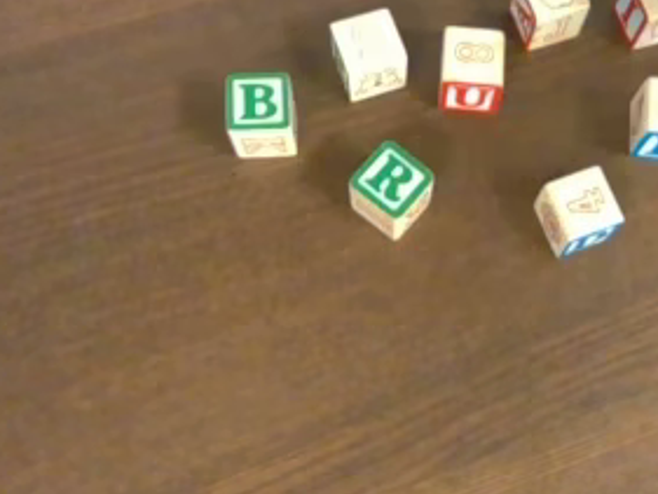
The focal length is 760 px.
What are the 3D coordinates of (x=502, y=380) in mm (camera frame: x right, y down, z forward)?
(84, 64, 356)

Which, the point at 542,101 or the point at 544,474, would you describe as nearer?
the point at 544,474

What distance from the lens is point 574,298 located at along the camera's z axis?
0.36m

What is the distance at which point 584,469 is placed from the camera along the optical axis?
1.114 feet

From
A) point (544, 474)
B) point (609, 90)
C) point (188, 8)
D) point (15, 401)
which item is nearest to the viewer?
point (544, 474)

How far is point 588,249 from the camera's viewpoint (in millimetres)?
373

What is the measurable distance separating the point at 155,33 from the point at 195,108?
1.92 inches

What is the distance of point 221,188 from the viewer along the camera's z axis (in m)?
0.40

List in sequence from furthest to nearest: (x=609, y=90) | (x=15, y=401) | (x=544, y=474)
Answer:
(x=609, y=90)
(x=15, y=401)
(x=544, y=474)

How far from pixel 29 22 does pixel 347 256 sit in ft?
0.69

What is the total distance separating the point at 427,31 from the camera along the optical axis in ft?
1.37

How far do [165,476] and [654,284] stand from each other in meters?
0.25

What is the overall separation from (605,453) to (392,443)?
102mm

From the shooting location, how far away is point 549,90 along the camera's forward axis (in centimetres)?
40.2

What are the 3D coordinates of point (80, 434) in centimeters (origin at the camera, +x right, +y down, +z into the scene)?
(-11.1, 8.6, 36.4)

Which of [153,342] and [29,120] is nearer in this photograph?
[153,342]

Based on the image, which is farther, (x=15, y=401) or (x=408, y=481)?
(x=15, y=401)

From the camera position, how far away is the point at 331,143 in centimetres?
40.0

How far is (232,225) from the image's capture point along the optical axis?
390 millimetres

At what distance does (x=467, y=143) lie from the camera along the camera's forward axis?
0.40 meters

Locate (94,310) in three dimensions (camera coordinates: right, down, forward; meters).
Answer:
(-0.108, 0.031, 0.382)

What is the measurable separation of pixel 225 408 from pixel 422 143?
164mm

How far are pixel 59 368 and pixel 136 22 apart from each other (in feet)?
0.60
